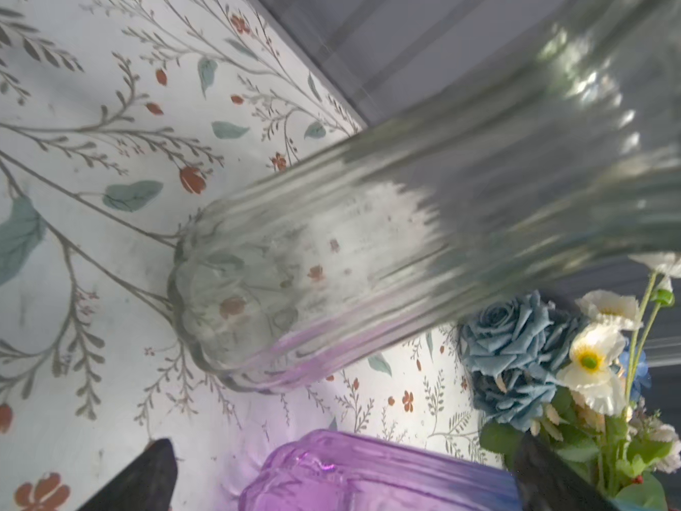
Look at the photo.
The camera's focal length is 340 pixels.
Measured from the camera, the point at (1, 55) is 15.4 centimeters away.
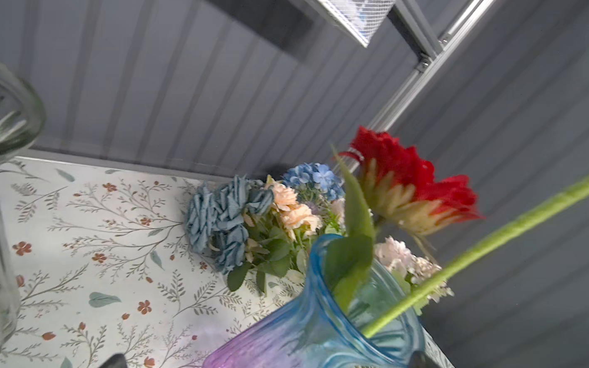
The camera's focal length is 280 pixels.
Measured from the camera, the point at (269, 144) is 67.4 centimeters away.
